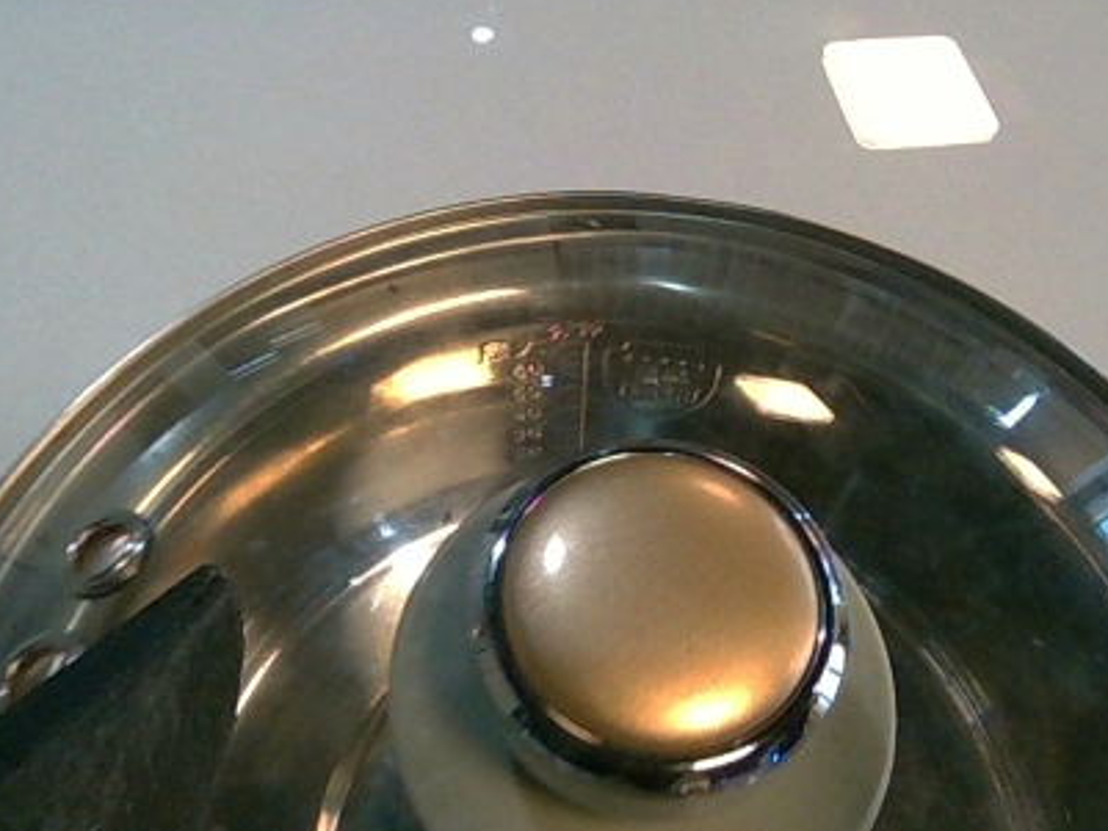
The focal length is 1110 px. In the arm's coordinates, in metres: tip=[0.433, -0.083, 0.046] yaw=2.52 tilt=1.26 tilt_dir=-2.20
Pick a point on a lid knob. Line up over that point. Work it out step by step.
Lid knob: at (661, 655)
Going straight down, the gripper lands at: (662, 711)
Error right in the image ≈ 0.000 m
Error up in the image ≈ 0.006 m
Image right, in the arm's axes = (cos(yaw), sin(yaw)) = (cos(2.52), sin(2.52)) = (-0.813, 0.582)
Image up, in the arm's axes = (-sin(yaw), cos(yaw)) = (-0.582, -0.813)
Move = error right · image right + error up · image up = 0.000 · (-0.813, 0.582) + 0.006 · (-0.582, -0.813) = (-0.003, -0.005) m
New position = tip + move = (0.433, -0.083) + (-0.003, -0.005) = (0.430, -0.088) m
Length of the move = √((-0.003)² + (-0.005)²) = 0.006 m
Lined up to begin with (within 0.02 m)? 0.006 < 0.02, so yes
